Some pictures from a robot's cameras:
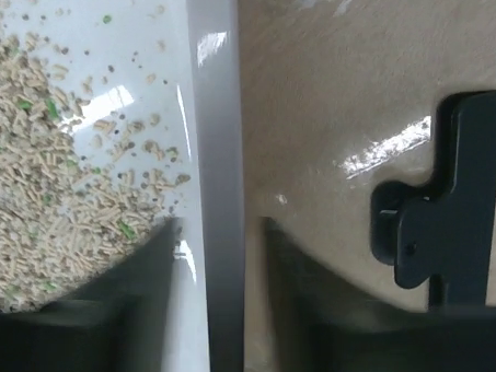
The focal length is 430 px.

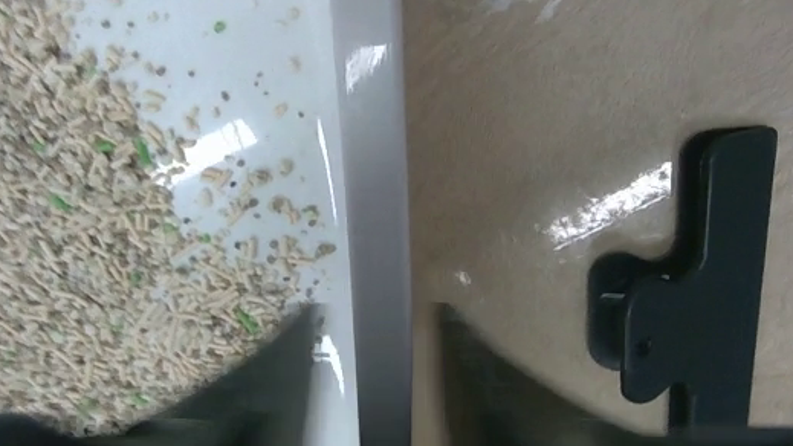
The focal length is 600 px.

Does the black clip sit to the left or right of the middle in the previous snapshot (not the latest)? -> Right
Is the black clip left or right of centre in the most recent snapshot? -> Right
